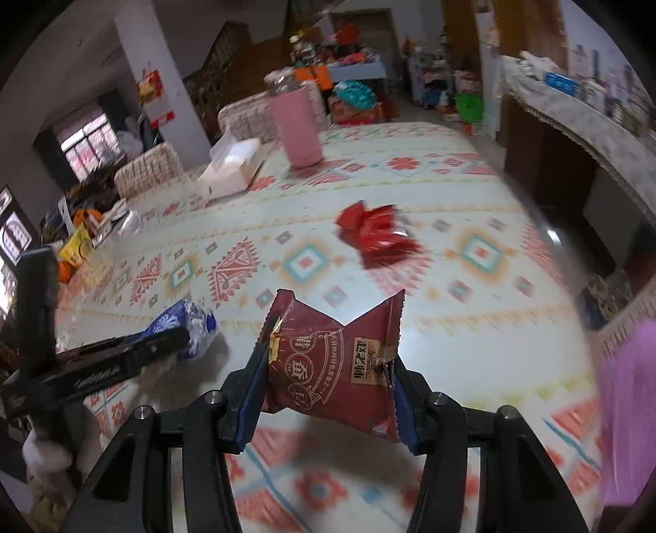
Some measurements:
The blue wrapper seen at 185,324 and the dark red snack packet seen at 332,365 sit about 15 cm from each other.
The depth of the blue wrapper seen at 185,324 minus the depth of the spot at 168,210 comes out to -30 cm.
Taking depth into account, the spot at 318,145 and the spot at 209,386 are 40 cm apart.
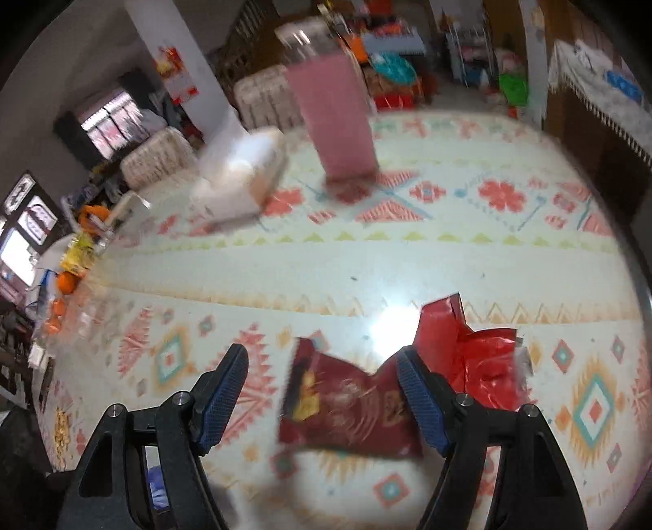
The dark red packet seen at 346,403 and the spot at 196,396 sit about 7 cm from each other.
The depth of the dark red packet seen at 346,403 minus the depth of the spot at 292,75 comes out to -6 cm.
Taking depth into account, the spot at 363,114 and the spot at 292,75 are 8 cm apart.
